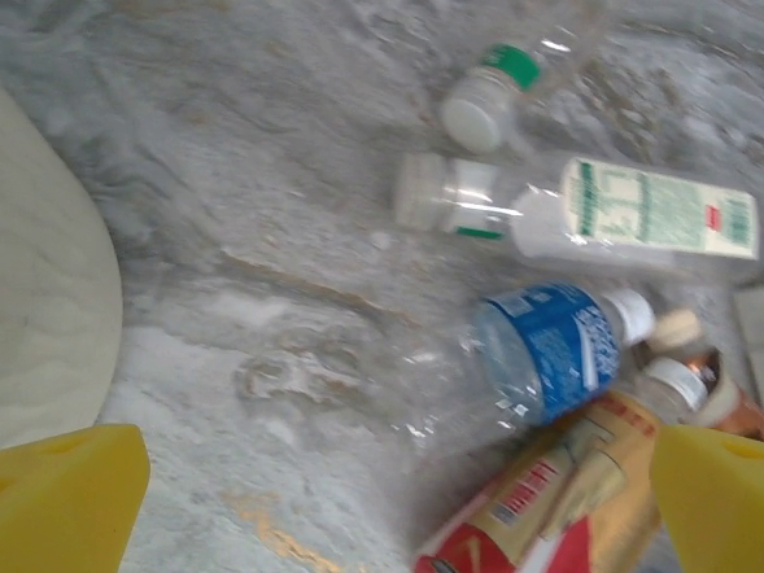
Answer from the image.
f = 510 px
Question: Scanning the photo from the right edge inward, does the white-and-green bottle @ (644, 209) show up later than the green-banded bottle @ (493, 93)?
Answer: no

Question: If you cut out the green-banded bottle @ (493, 93) and the white-and-green bottle @ (644, 209) and pasted them in a row reversing their left-to-right order, which would be leftmost, the white-and-green bottle @ (644, 209) or the green-banded bottle @ (493, 93)?
Answer: the white-and-green bottle

Question: If the gripper needs to retreat from the blue-labelled bottle @ (546, 354), does it go right or left from the camera's viewpoint?
Answer: left

Question: Which way should the blue-labelled bottle @ (546, 354) slide to get closer to the centre of the photo, right or left?
Answer: left

